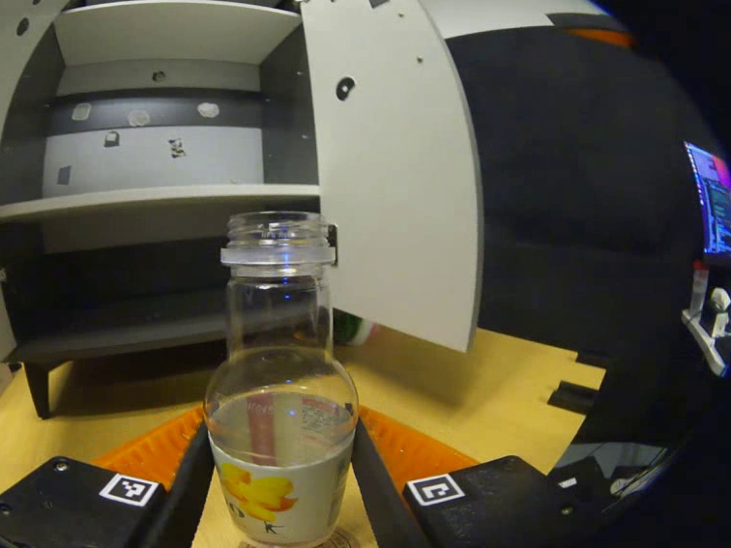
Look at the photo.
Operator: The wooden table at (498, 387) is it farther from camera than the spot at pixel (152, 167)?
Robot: No.
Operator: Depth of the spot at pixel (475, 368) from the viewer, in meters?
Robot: 0.470 meters.
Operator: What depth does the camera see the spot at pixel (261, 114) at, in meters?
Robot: 0.594 meters.
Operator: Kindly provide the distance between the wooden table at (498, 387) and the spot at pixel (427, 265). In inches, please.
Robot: 10.6 inches.
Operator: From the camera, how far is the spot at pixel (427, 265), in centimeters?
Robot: 30.3 centimeters.
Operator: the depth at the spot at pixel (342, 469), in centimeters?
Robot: 10.5 centimeters.
